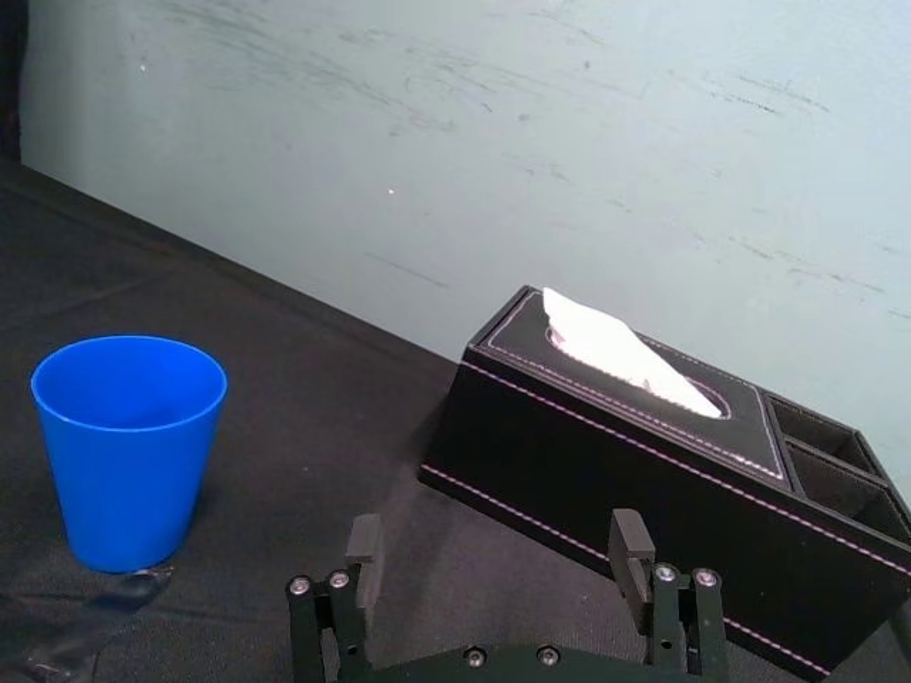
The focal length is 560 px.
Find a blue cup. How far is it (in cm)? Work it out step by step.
Position in the image: (128, 404)
Edge pixels: (117, 336), (170, 553)
Span in pixels = √((170 - 117)² + (553 - 336)²) = 223 px
Real span ≈ 9.4 cm
Depth = focal length · real span / span in pixels = 560 · 9.4 / 223 = 23.6 cm
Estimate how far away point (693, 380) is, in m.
0.34
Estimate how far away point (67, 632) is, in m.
0.20
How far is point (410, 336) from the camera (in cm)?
77.3
